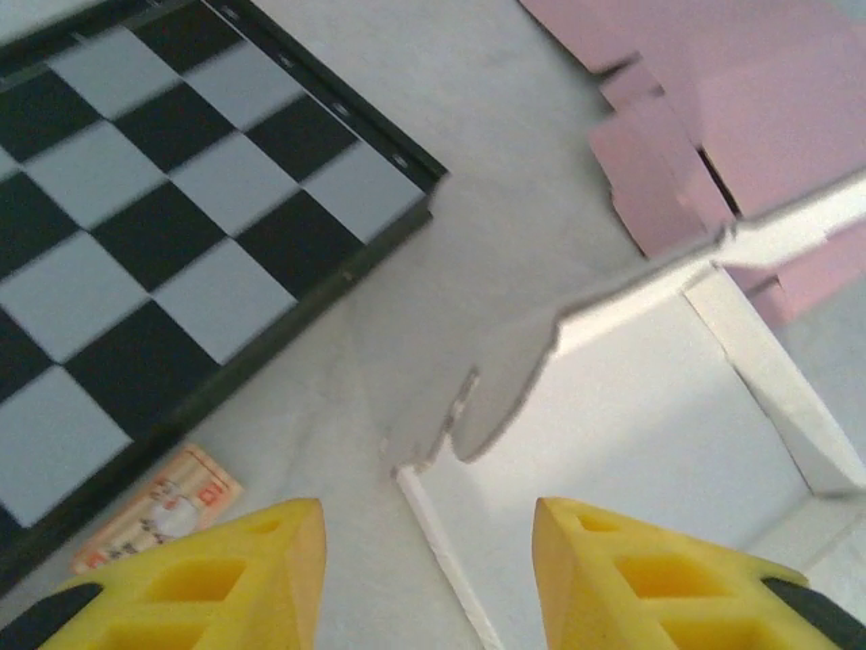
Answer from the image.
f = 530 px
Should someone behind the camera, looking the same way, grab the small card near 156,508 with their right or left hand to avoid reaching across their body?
left
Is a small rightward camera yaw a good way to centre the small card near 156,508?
no
